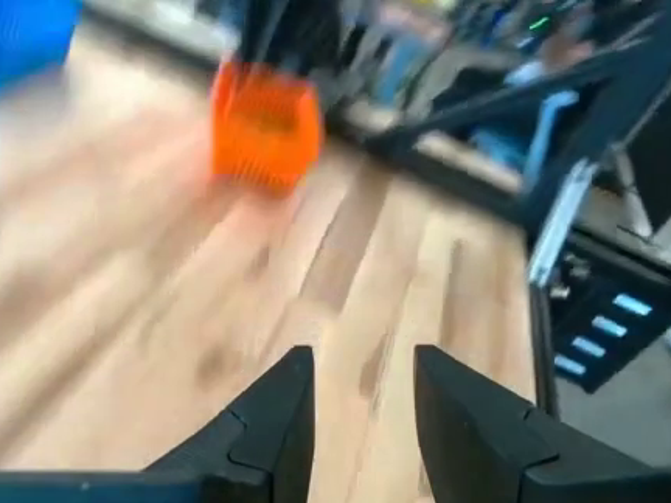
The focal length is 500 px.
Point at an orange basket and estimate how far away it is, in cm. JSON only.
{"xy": [278, 118], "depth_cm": 59.5}
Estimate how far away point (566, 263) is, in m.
0.653
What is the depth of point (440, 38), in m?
1.630
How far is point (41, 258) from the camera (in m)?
0.363
